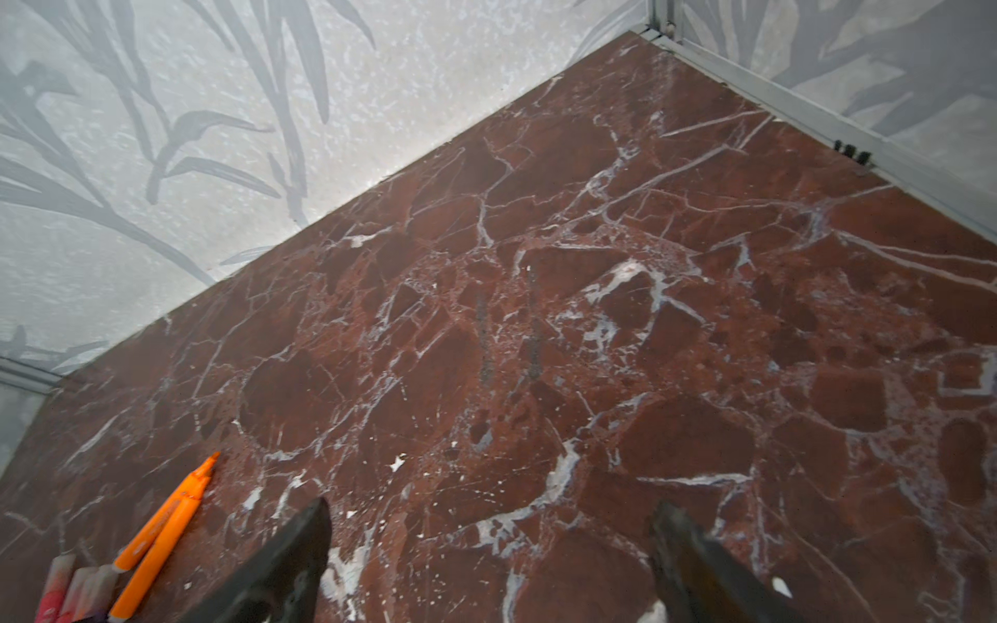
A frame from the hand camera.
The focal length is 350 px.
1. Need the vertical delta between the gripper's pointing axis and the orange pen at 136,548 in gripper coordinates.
down: 25.0 centimeters
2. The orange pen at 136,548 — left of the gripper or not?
yes
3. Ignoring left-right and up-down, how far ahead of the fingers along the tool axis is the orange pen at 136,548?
approx. 14.6 centimeters
